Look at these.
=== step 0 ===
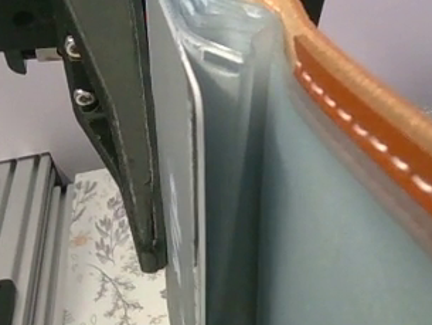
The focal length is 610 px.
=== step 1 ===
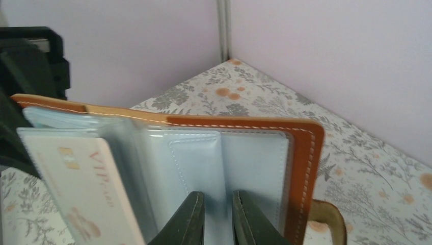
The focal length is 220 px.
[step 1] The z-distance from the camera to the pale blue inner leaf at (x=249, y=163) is 3 inches.
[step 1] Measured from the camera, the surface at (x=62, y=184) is 4 inches away.
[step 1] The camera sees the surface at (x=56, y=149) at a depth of 4 inches.
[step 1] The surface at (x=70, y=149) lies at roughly 4 inches from the camera.
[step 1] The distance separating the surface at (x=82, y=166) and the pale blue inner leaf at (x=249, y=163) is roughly 3 inches.
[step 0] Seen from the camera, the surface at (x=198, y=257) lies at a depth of 3 inches.
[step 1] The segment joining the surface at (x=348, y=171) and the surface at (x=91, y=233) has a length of 18 inches.
